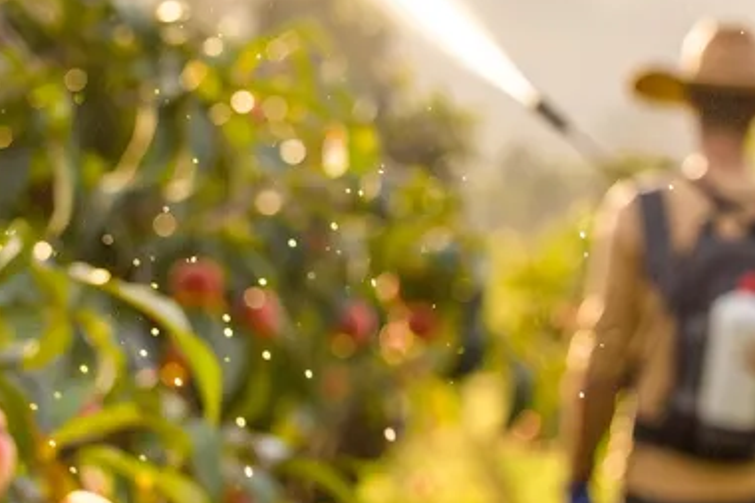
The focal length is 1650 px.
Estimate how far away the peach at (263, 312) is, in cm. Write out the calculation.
Edges: (261, 285), (261, 337)
Real span ~ 7.8 cm
Span in pixels = 337 - 285 = 52 px
Depth = focal length * real span / span in pixels = 1650 * 7.8 / 52 = 247.5 cm
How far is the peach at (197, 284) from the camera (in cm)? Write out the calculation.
Edges: (168, 285), (226, 285)
Real span ~ 7.7 cm
Span in pixels = 226 - 168 = 58 px
Depth = focal length * real span / span in pixels = 1650 * 7.7 / 58 = 219.1 cm
